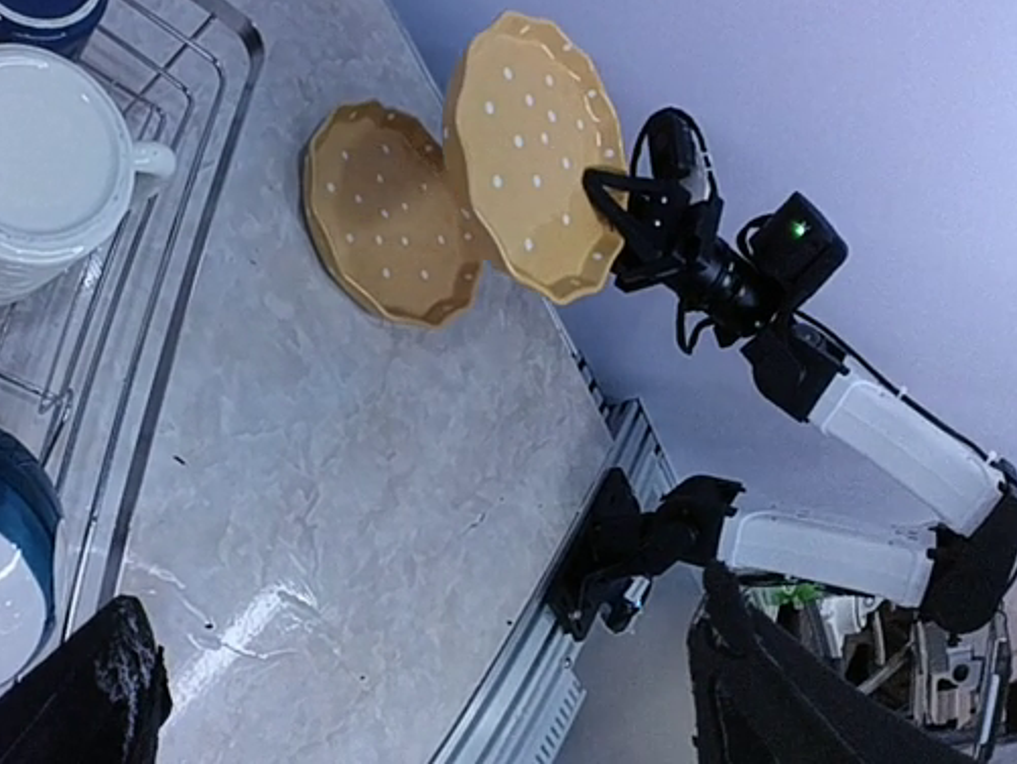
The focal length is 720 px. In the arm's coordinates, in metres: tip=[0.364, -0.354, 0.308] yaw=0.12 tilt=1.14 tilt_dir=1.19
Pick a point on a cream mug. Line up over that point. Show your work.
Cream mug: at (25, 173)
Going straight down, the gripper lands at: (38, 599)
Gap right in the image: about -0.034 m
Gap up in the image: about 0.156 m
Image right, in the arm's axes = (cos(yaw), sin(yaw)) = (cos(0.12), sin(0.12)) = (0.993, 0.120)
Image up, in the arm's axes = (-sin(yaw), cos(yaw)) = (-0.120, 0.993)
Move = gap right * image right + gap up * image up = -0.034 * (0.993, 0.120) + 0.156 * (-0.120, 0.993) = (-0.052, 0.151) m
Goal = tip + move = (0.364, -0.354) + (-0.052, 0.151) = (0.312, -0.203) m
Length of the move = sqrt((-0.052)^2 + 0.151^2) = 0.160 m
Lined up before the move (within 0.02 m)? 0.160 >= 0.02, so no
